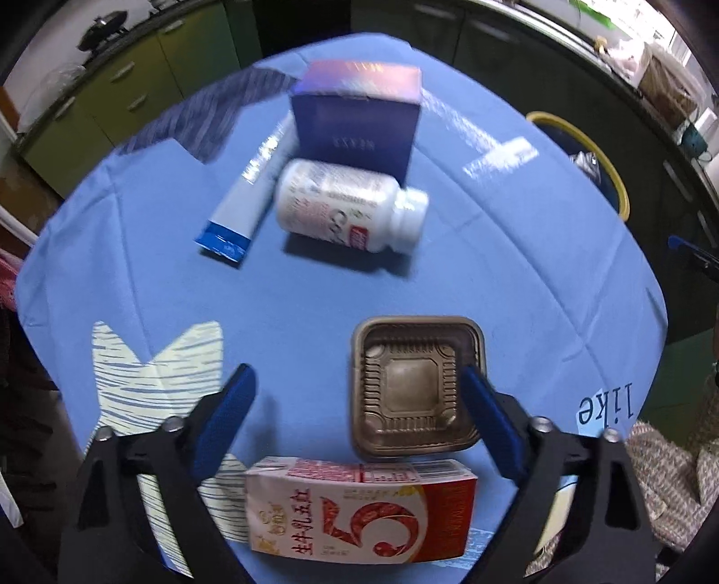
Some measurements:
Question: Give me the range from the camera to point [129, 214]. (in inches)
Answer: ~7.4 in.

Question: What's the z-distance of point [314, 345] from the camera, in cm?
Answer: ~15.9 cm.

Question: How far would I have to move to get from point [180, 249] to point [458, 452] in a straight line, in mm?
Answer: ~236 mm.

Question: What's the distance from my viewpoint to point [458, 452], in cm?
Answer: ~13.9 cm.

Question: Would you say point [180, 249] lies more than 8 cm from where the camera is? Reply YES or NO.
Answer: YES.

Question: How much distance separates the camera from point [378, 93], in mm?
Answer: ~125 mm.

